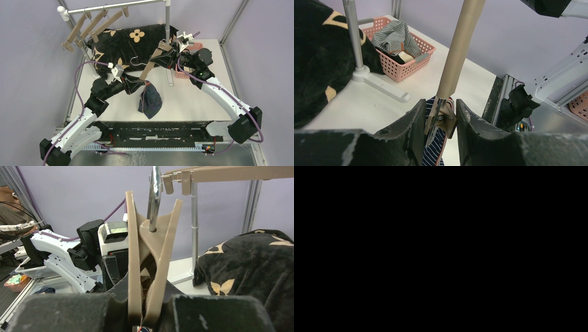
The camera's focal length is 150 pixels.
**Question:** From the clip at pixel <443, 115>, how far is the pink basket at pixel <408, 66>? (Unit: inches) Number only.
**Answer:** 15.3

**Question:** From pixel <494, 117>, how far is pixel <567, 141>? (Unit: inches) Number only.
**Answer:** 22.4

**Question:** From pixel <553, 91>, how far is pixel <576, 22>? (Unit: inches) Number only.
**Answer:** 14.2

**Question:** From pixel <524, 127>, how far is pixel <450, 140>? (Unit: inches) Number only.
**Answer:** 12.6

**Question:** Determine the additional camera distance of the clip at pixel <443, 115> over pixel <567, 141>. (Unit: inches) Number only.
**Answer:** 4.5

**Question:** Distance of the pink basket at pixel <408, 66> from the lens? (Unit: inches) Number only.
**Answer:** 19.9

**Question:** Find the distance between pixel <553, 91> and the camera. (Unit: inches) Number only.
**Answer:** 16.9

